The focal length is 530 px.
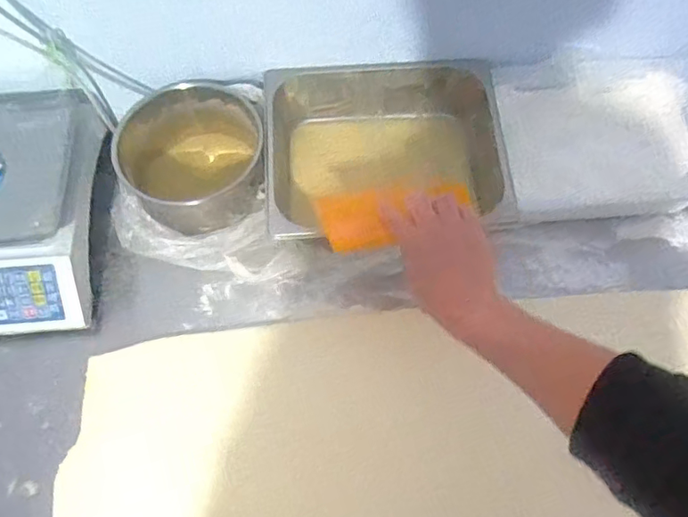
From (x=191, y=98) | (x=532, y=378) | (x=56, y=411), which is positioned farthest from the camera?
(x=191, y=98)

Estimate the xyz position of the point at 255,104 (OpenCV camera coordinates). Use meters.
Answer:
(-0.123, -0.213, 0.734)

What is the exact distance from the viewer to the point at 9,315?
68.8 centimetres

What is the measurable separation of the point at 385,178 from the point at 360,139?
0.264 feet

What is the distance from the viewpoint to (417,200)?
0.584 m

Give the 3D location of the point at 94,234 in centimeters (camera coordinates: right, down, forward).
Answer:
(-34.9, -3.3, 74.7)

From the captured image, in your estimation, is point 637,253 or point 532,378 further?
point 637,253

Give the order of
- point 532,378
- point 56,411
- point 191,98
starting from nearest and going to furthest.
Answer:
point 532,378
point 56,411
point 191,98

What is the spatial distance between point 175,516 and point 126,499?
6.3cm

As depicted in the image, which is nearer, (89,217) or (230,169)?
(89,217)

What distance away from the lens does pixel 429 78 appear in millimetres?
766

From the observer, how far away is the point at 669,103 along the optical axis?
757 mm

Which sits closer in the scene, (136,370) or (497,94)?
(136,370)

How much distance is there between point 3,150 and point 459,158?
63.2 centimetres

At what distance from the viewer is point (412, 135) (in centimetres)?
80.7

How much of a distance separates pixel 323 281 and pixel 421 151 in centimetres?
24.6

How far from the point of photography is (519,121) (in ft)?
2.614

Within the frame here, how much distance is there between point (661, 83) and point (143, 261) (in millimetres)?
795

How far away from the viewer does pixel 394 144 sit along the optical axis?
0.806m

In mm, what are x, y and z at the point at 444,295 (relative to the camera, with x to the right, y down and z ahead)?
(102, 37, 535)

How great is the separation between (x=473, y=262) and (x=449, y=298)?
0.044 metres

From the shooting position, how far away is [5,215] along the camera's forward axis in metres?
0.664

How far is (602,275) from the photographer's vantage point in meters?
0.741
